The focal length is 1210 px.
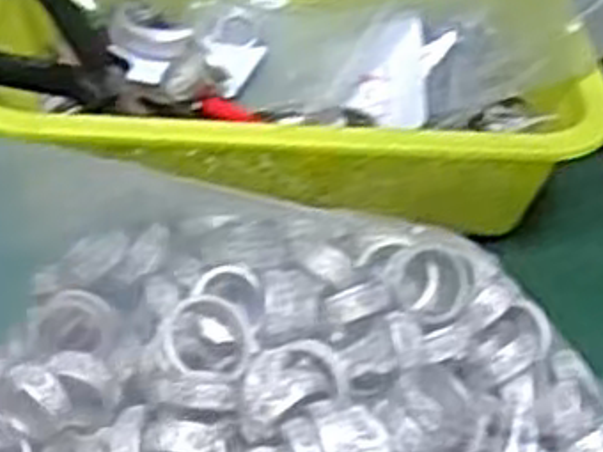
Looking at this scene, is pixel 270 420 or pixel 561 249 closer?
pixel 270 420

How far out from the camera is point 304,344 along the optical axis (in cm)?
34.4

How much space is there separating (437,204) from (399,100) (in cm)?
4.9

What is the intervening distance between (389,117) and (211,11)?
13.0cm

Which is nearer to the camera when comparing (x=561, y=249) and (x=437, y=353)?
(x=437, y=353)

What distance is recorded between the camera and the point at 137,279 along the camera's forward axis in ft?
1.213

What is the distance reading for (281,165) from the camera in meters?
0.519

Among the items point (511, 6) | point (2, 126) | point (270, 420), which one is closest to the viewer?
point (270, 420)

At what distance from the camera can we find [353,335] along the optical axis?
35.6 cm

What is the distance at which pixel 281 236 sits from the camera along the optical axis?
378 mm

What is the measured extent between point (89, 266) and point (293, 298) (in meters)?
0.065

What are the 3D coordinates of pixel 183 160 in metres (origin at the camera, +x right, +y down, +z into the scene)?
(-0.051, -0.029, 0.524)

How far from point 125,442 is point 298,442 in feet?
0.166

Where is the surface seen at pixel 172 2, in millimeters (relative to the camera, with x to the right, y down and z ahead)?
(-65, -113, 606)

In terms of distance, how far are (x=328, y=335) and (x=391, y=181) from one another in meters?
0.166

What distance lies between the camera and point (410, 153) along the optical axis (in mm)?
509

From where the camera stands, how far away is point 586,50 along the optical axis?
0.525m

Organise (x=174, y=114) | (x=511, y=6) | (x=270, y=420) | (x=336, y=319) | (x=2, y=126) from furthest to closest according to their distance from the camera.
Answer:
(x=511, y=6)
(x=174, y=114)
(x=2, y=126)
(x=336, y=319)
(x=270, y=420)

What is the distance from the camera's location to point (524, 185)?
0.520 meters

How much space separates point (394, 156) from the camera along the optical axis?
0.512 meters

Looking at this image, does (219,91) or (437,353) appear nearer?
(437,353)

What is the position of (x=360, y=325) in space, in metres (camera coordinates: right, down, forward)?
(0.017, 0.029, 0.359)
